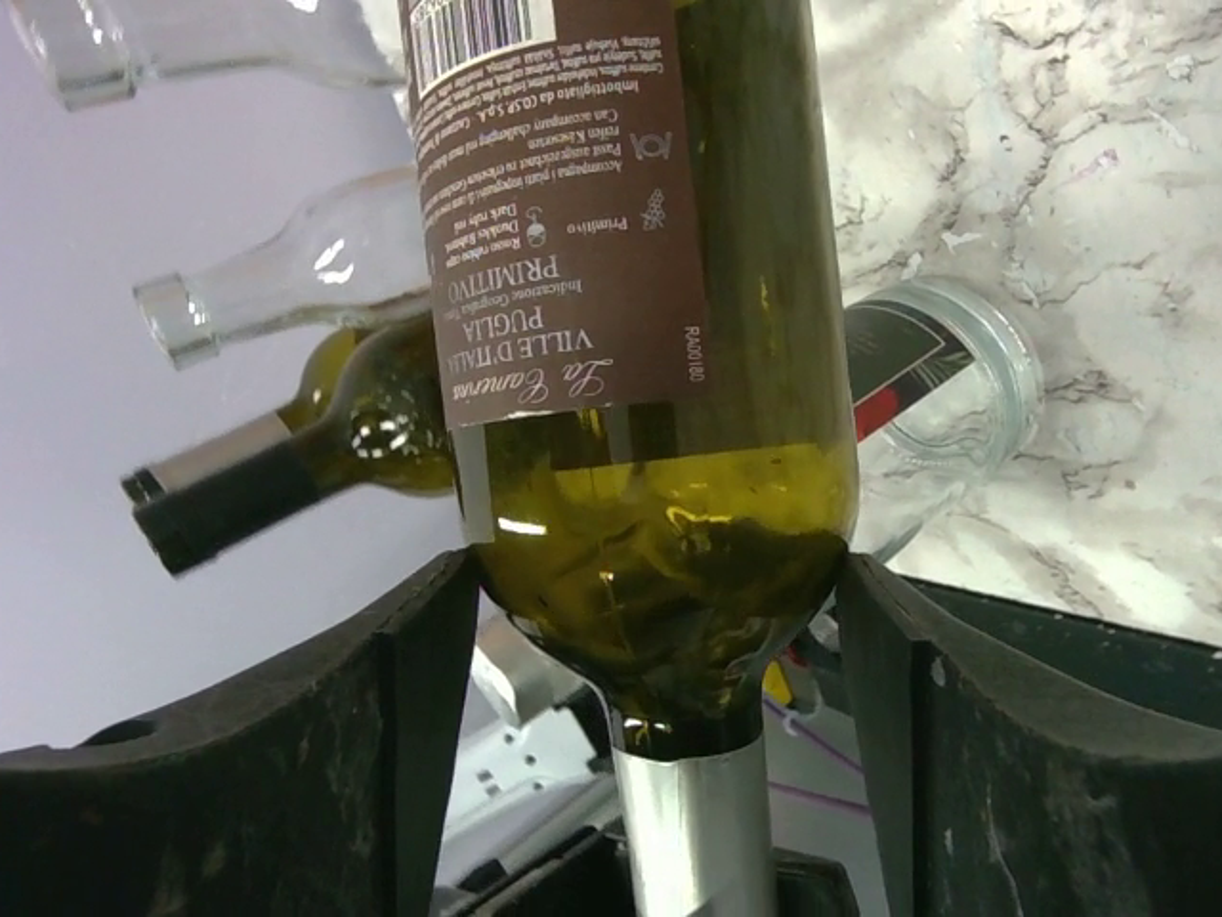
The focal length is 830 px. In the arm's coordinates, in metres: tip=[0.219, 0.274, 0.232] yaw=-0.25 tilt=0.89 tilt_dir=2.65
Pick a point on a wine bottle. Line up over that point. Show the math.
Wine bottle: at (640, 352)
Going straight down, the gripper lands at: (1213, 233)
Error right in the picture ≈ -0.002 m
Error up in the picture ≈ 0.045 m, ignoring height (the point only appears below the landing spot because of the viewpoint)
Picture right, in the arm's axes = (cos(yaw), sin(yaw)) = (cos(-0.25), sin(-0.25)) = (0.969, -0.247)
Picture up, in the arm's axes = (-sin(yaw), cos(yaw)) = (0.247, 0.969)
Move = error right * picture right + error up * picture up = -0.002 * (0.969, -0.247) + 0.045 * (0.247, 0.969) = (0.009, 0.044) m
New position = tip + move = (0.219, 0.274) + (0.009, 0.044) = (0.228, 0.318) m
Length of the move = sqrt(0.009^2 + 0.044^2) = 0.045 m
Lined up before the move (within 0.02 m)? 0.045 >= 0.02, so no
